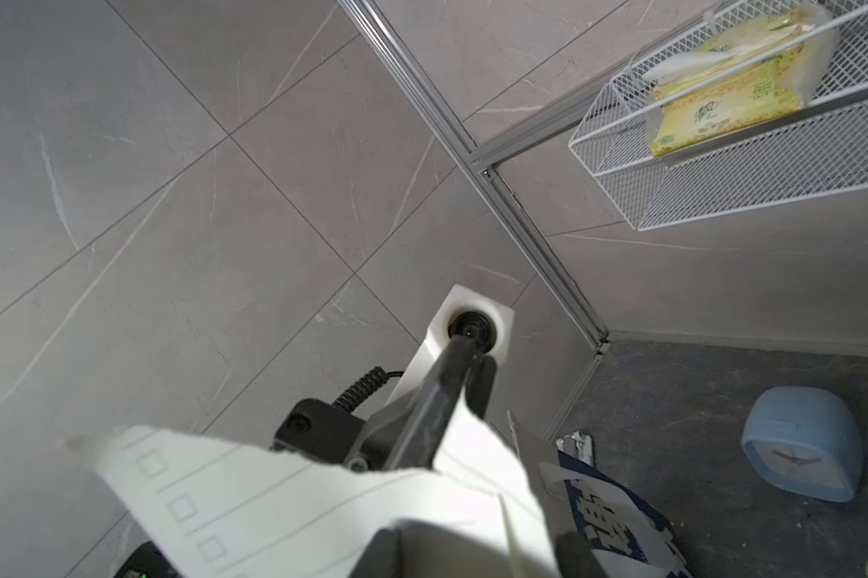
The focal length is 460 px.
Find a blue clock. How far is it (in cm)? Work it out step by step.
Pixel: (799, 440)
Endpoints: (791, 492), (820, 389)
Apparent size = √((820 − 791)² + (492 − 389)²) = 107 px
Real size ≈ 10.8 cm
Depth = focal length × real size ÷ apparent size = 460 × 10.8 ÷ 107 = 46.4 cm
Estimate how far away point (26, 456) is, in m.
0.542
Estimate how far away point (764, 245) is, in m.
0.579
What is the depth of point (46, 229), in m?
0.555
